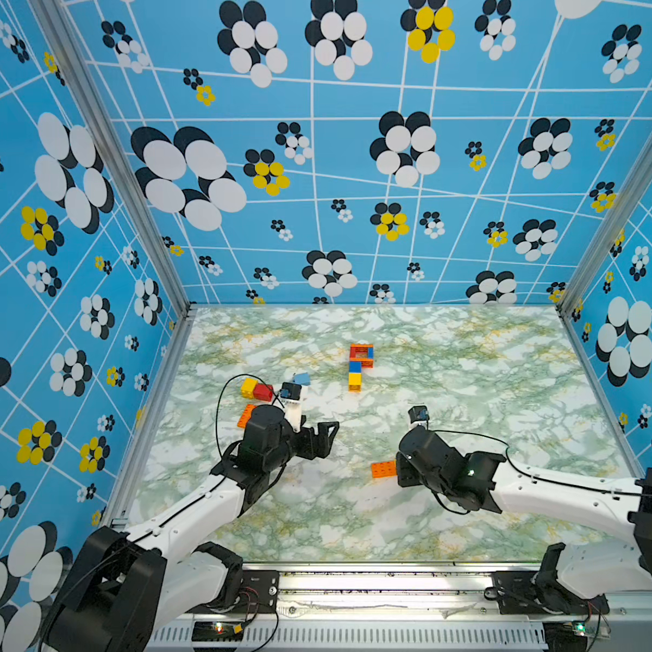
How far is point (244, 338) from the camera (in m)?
1.146
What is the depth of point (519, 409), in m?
1.002
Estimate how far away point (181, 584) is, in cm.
54.1
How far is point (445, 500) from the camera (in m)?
0.863
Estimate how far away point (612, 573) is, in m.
0.538
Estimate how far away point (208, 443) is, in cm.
94.4
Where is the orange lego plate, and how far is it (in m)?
(362, 353), 1.104 m
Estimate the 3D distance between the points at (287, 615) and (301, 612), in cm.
2.6
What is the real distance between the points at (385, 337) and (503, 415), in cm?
37.7
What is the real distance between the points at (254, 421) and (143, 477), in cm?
43.2
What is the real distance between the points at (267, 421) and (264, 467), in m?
0.077
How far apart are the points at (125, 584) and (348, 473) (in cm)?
54.1
